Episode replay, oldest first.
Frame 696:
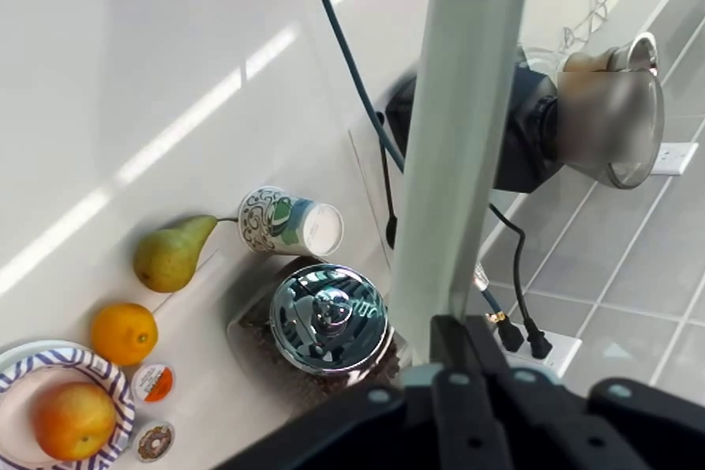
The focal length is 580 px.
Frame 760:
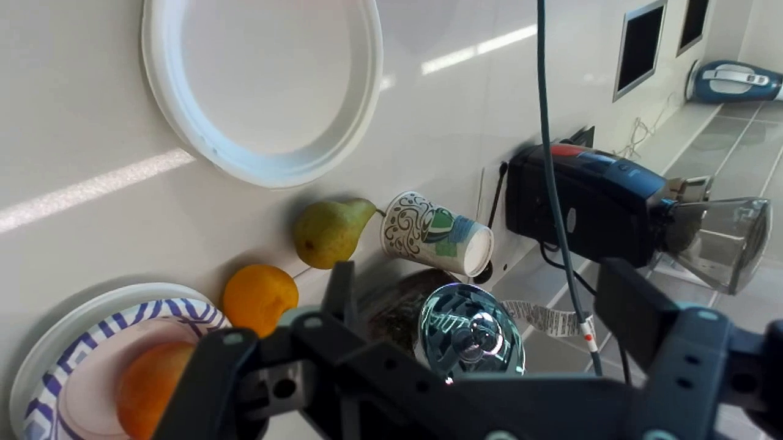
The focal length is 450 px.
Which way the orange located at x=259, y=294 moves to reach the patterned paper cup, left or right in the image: right.
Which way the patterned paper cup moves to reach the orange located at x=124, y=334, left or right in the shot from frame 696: left.
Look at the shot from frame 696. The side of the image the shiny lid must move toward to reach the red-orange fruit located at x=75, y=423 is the left.
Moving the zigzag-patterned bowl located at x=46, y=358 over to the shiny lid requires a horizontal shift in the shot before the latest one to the right.
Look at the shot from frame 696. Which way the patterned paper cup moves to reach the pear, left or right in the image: left.
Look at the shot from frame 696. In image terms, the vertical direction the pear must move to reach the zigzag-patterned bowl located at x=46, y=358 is down.
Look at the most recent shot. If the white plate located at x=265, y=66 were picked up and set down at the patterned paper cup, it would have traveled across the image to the right.
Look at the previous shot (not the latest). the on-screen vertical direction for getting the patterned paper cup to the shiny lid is down
